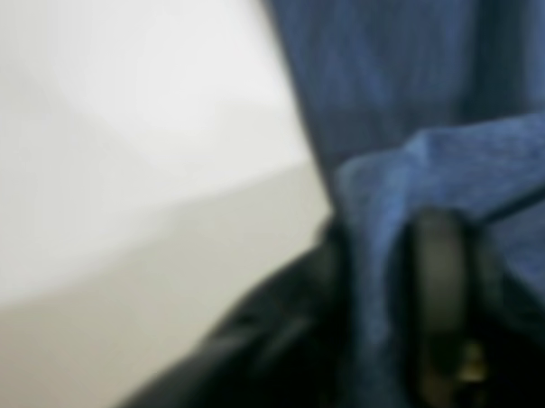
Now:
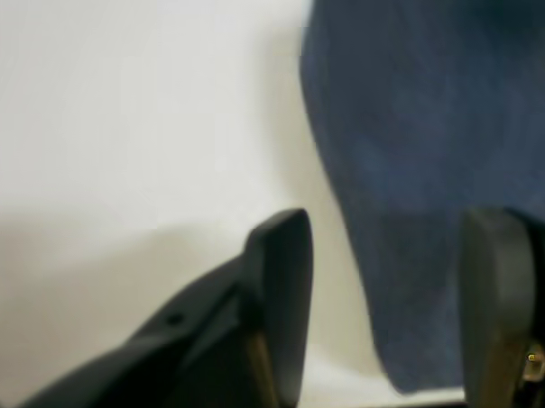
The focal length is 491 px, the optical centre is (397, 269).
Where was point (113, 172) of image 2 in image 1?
out of view
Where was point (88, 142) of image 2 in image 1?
out of view
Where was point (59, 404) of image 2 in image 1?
on the gripper
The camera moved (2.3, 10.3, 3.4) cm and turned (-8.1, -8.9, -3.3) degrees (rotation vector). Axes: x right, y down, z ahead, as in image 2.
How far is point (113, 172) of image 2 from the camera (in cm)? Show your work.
Match in image 1: out of view, so can't triangulate
Depth by eye ≈ 20.7 cm
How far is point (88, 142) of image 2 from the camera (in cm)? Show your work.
Match in image 1: out of view, so can't triangulate
Depth by eye ≈ 20.3 cm
